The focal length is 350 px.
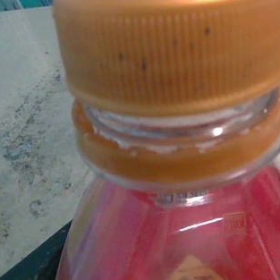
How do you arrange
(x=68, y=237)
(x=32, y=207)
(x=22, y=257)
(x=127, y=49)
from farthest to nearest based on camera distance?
(x=32, y=207) > (x=22, y=257) > (x=68, y=237) > (x=127, y=49)

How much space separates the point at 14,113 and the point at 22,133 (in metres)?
0.048

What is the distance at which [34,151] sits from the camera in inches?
15.24

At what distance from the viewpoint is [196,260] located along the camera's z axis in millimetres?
60

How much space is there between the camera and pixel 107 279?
0.065m

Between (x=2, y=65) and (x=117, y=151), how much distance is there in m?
0.549

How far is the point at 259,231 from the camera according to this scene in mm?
61

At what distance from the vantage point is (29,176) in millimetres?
361

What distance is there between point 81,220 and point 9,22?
26.74 inches

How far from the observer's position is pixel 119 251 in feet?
0.216

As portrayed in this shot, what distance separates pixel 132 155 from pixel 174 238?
0.016m

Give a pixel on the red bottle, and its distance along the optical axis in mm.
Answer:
(198, 254), 60 mm

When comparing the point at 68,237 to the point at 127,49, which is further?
the point at 68,237

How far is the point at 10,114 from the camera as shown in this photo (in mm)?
451

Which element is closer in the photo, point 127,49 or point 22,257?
point 127,49

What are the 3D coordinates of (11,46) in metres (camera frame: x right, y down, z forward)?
(-0.208, -0.155, 0.596)

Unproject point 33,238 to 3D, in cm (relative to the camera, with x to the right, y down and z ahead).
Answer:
(-8.6, 8.0, 30.8)

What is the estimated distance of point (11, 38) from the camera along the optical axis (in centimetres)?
61.8
